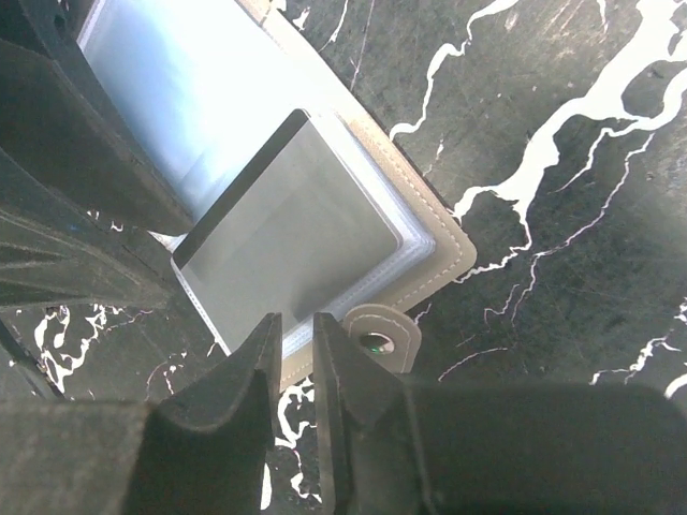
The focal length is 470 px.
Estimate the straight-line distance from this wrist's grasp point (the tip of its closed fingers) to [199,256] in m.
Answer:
0.054

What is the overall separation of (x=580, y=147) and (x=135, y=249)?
0.581ft

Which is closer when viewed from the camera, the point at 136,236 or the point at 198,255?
the point at 198,255

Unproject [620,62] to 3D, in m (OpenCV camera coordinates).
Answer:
(0.066, -0.047, 0.118)

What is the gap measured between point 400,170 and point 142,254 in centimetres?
12.7

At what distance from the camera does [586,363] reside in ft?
0.454

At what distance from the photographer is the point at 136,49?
0.162 meters

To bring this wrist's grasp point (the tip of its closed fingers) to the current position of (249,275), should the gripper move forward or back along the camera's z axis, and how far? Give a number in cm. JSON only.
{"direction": "forward", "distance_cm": 1.9}

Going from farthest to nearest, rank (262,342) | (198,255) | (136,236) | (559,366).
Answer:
(136,236), (198,255), (559,366), (262,342)

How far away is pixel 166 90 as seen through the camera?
163 millimetres

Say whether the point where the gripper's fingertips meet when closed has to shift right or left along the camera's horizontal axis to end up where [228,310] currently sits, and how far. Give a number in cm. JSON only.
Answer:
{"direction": "left", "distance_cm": 3.0}

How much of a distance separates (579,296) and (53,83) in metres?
0.162

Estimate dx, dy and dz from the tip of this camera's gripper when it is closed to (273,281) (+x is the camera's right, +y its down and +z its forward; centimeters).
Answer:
(-1.0, -1.2, 1.5)

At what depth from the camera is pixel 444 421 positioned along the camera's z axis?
33 millimetres

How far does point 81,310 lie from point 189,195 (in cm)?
12.5

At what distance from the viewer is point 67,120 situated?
138 millimetres

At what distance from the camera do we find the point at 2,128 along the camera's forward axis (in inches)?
5.40

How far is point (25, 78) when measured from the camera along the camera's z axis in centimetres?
12.6

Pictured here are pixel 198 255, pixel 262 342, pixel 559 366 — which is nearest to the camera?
pixel 262 342

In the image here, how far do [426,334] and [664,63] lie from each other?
95 mm

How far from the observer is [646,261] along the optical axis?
12.6 cm

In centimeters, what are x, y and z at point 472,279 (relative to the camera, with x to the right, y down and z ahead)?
(3.9, 0.7, 14.6)

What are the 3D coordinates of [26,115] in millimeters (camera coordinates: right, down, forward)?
(-98, -44, 135)

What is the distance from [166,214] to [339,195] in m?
0.070

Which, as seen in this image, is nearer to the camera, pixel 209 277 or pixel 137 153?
pixel 137 153

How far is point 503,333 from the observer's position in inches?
5.76

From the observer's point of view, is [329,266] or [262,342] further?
[329,266]
